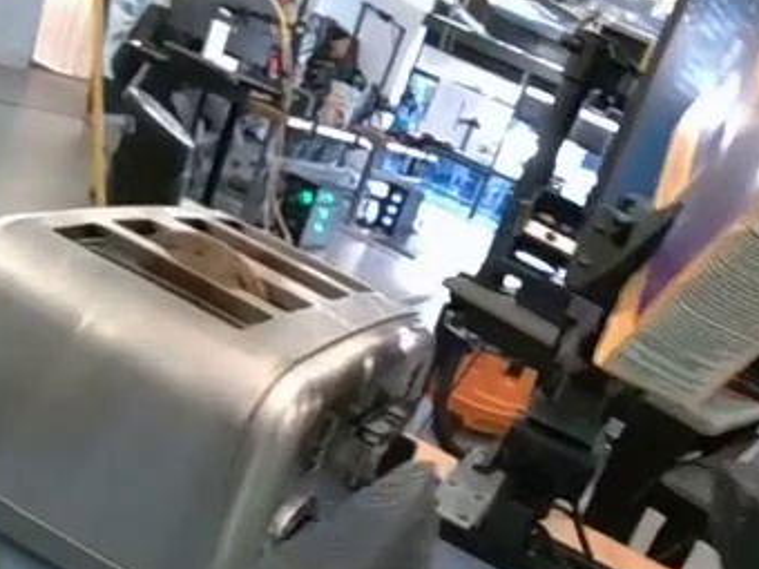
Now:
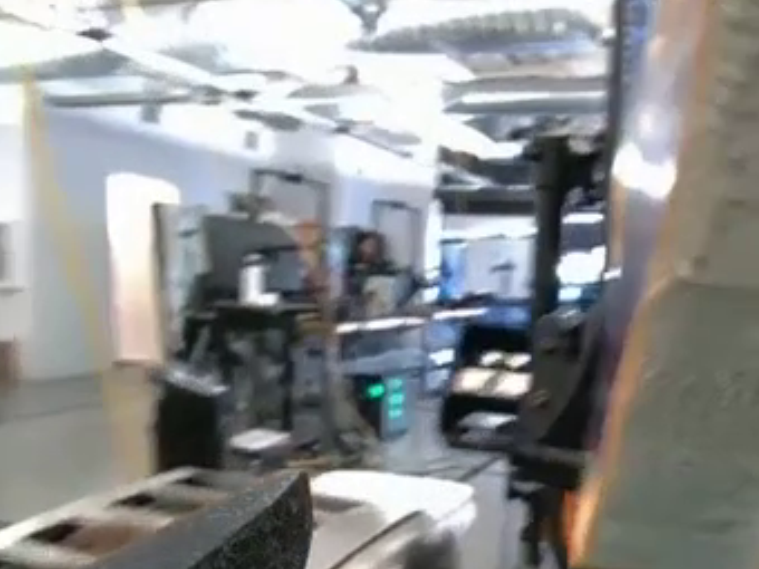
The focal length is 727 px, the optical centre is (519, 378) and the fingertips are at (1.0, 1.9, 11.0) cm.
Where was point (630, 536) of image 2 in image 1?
[639, 355]
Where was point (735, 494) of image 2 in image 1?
[712, 349]
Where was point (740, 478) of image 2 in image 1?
[719, 341]
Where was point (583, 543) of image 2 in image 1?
[609, 351]
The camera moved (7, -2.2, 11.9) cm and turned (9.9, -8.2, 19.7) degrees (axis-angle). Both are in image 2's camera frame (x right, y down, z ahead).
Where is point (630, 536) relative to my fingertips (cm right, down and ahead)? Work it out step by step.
Match in image 1: (639, 355)
Lens distortion: small
Corrected for the turn = (639, 355) rotated by (-9.9, 8.2, -19.7) degrees = (755, 421)
Parallax in x = 755 − 630 = 125 px
Pixels from centre = 755 − 519 = 236 px
Depth = (focal length × move right − pixels from centre × move ahead) ÷ parallax = (727 × 7 − 236 × 11.9) ÷ 125 = (5089 − 2808.4) ÷ 125 = 2280.6 ÷ 125 = 18.2 cm
Right of the camera = (x − centre x) × depth ÷ focal length = (630 − 519) × 18.2 ÷ 727 = 2.8 cm
Down from the camera = (y − centre y) × depth ÷ focal length = (536 − 378) × 18.2 ÷ 727 = 4.0 cm
Offset = (right, down, depth) − fingertips = (2.8, 4.0, 18.2) − (1.0, 1.9, 11.0) = (1.8, 2.1, 7.2) cm
Between the fingers? no
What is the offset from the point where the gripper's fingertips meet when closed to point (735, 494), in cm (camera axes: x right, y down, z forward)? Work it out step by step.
Match in image 1: (712, 349)
Lens distortion: small
Corrected for the turn = (712, 349) rotated by (-9.9, 8.2, -19.7) degrees = (826, 389)
Parallax in y = 389 − 494 = -105 px
Pixels from centre = 389 − 378 = 11 px
Depth = (focal length × move down − pixels from centre × move ahead) ÷ parallax = (727 × (-2.2) − 11 × 11.9) ÷ (-105) = (-1599.4 − 130.9) ÷ (-105) = -1730.3 ÷ (-105) = 16.5 cm
Right of the camera = (x − centre x) × depth ÷ focal length = (735 − 519) × 16.5 ÷ 727 = 4.9 cm
Down from the camera = (y − centre y) × depth ÷ focal length = (494 − 378) × 16.5 ÷ 727 = 2.6 cm
Offset = (right, down, depth) − fingertips = (4.9, 2.6, 16.5) − (1.0, 1.9, 11.0) = (3.9, 0.7, 5.5) cm
Between the fingers? no
